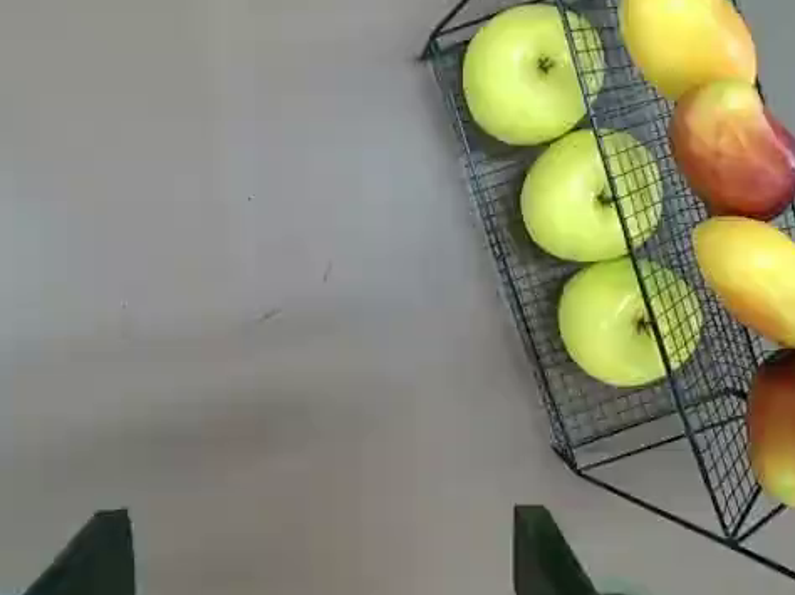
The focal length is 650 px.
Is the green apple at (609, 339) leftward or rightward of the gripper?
right

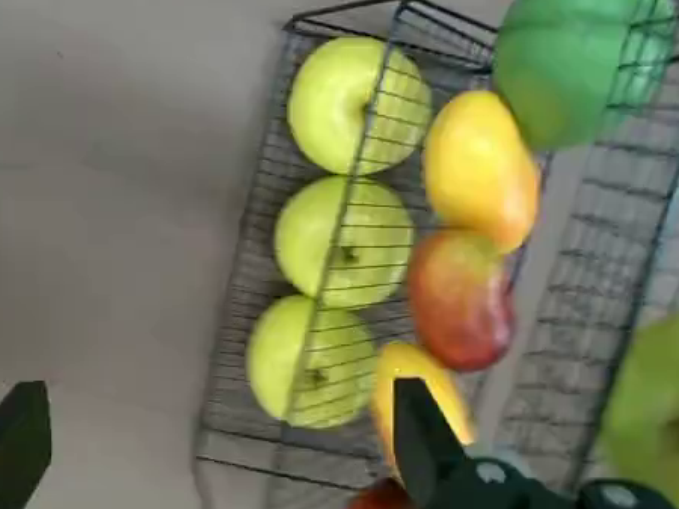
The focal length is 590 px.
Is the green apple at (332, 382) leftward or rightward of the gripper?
right

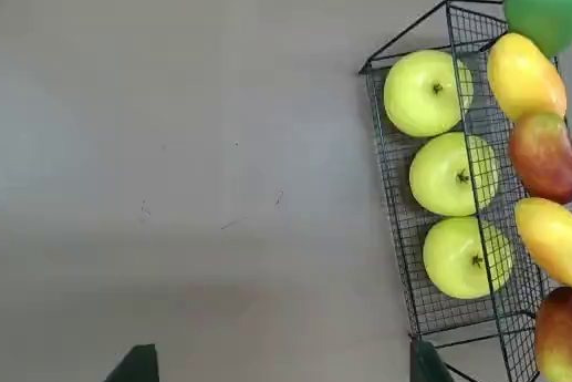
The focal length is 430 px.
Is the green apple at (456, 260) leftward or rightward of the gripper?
right

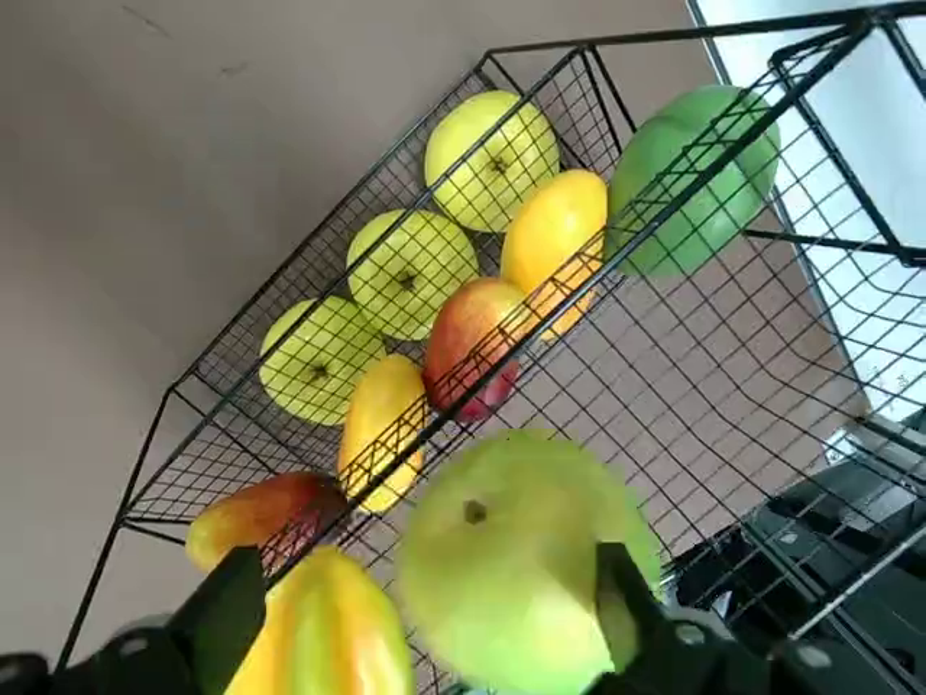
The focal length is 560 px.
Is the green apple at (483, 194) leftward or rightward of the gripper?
right

